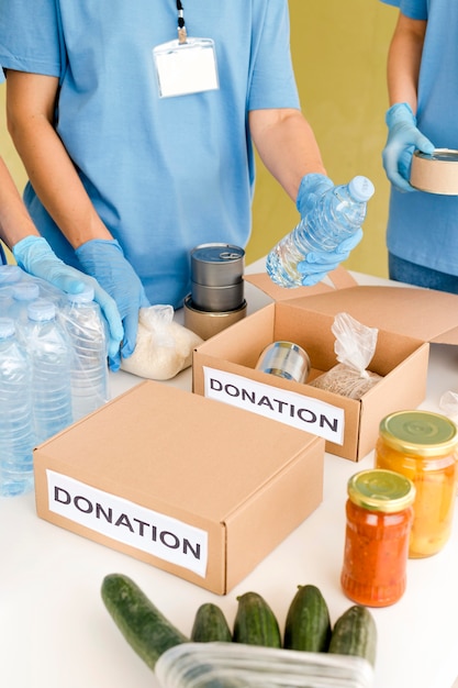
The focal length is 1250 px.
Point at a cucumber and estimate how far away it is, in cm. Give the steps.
Position in the image: (138, 619)
Opposite edges: (105, 576), (165, 651)
Size in pixels = √((165 - 105)² + (651 - 576)²) = 96 px
True size ≈ 9.3 cm
Distance = focal length · true size / size in pixels = 1250 · 9.3 / 96 = 121.1 cm
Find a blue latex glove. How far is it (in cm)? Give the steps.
Position in the image: (115, 287)
Opposite edges: (99, 239), (133, 351)
Size in pixels = √((133 - 99)² + (351 - 239)²) = 117 px
True size ≈ 16.9 cm
Distance = focal length · true size / size in pixels = 1250 · 16.9 / 117 = 180.6 cm
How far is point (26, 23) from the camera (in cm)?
180.6
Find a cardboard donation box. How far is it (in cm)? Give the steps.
Position in the image: (181, 481)
Opposite edges: (36, 468), (322, 497)
Size in pixels = √((322 - 36)² + (497 - 468)²) = 287 px
True size ≈ 32.1 cm
Distance = focal length · true size / size in pixels = 1250 · 32.1 / 287 = 139.8 cm
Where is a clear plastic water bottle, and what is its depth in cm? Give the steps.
Position in the image: (48, 369)
Opposite edges: (43, 299), (53, 434)
Size in pixels = √((53 - 43)² + (434 - 299)²) = 135 px
True size ≈ 16.5 cm
Distance = focal length · true size / size in pixels = 1250 · 16.5 / 135 = 152.8 cm
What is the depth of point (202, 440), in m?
1.454
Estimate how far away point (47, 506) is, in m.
1.440
